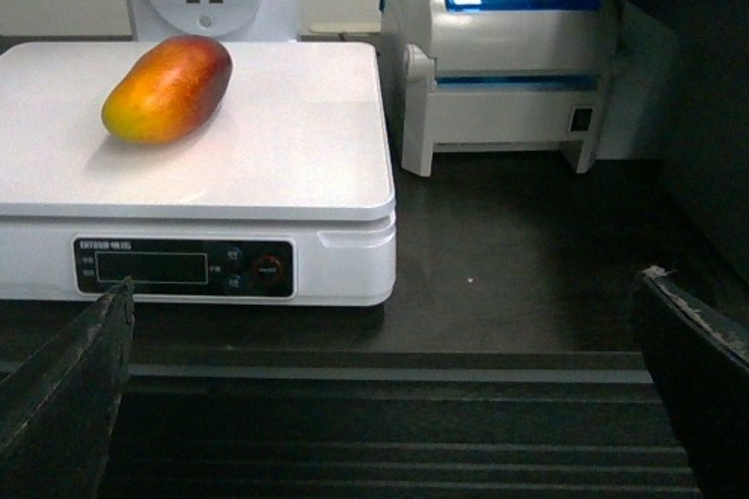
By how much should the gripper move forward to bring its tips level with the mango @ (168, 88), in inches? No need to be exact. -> 11 inches
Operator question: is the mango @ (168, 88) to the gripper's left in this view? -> yes
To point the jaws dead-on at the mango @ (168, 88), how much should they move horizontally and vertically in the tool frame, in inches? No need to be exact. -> left by 4 inches, down by 3 inches
